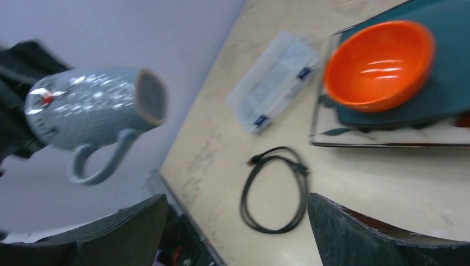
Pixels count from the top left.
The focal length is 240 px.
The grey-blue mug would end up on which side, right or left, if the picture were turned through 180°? Right
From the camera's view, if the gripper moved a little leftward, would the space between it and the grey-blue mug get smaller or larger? Smaller
